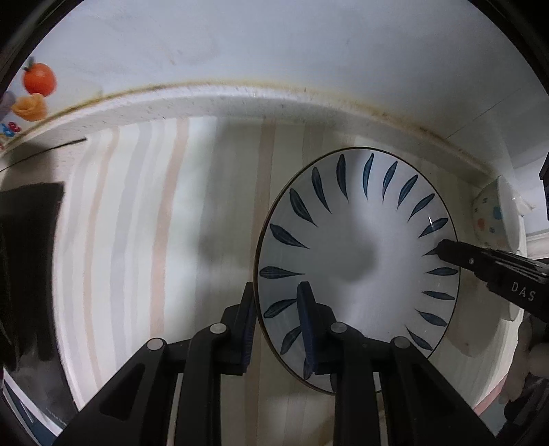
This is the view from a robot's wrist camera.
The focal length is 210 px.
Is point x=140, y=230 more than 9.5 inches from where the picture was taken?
Nope
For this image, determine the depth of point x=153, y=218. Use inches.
6.8 inches
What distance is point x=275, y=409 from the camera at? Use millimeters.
153 millimeters
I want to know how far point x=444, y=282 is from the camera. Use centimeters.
13.6 centimeters
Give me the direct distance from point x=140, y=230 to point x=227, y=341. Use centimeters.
15.3 centimeters
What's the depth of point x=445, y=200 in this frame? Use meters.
0.222 meters
